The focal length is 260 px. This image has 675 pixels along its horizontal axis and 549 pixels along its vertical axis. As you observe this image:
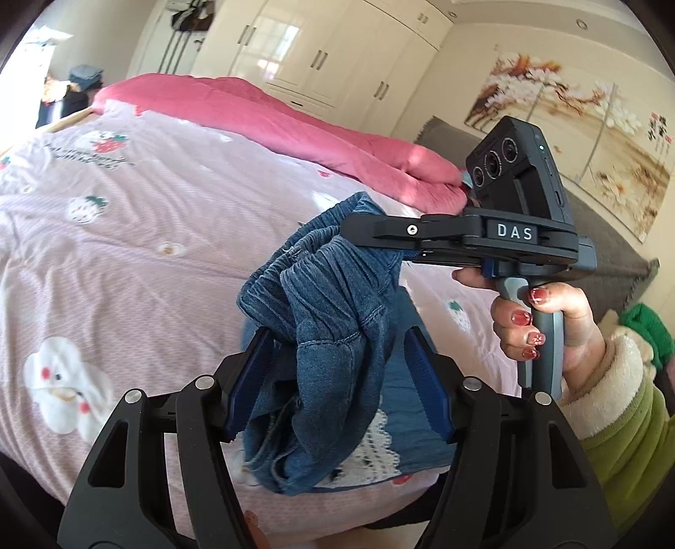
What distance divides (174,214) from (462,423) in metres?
0.37

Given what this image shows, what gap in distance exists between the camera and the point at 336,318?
118 millimetres

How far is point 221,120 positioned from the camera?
599 millimetres

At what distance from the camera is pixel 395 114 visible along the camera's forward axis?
105.24 inches

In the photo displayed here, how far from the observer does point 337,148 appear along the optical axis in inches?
29.80

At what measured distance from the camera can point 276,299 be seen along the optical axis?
125mm

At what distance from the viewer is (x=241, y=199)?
0.40 metres

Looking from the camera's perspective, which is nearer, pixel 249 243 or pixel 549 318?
pixel 549 318

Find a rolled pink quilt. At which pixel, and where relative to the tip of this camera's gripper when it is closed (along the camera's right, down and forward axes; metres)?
(274, 114), offset (-0.193, -0.513, 0.557)

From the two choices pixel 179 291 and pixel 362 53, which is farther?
pixel 362 53

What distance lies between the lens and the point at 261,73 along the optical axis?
1.97 meters

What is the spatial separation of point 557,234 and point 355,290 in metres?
0.11

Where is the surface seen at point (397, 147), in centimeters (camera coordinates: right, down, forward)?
(29.1, -58.8, 113.4)

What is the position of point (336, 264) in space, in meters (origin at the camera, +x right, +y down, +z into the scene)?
(0.000, -0.002, 0.124)

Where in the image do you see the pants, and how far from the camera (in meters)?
[333, 313], 0.118 meters

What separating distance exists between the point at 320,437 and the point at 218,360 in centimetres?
12.1

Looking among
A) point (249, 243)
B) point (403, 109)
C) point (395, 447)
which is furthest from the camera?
point (403, 109)

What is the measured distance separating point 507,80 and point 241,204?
2.46 meters

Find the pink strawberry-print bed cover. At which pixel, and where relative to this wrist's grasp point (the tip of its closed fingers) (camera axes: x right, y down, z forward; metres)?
(148, 237), offset (-0.221, -0.072, 0.114)

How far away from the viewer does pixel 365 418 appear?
116 millimetres

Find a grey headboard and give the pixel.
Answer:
(608,237)
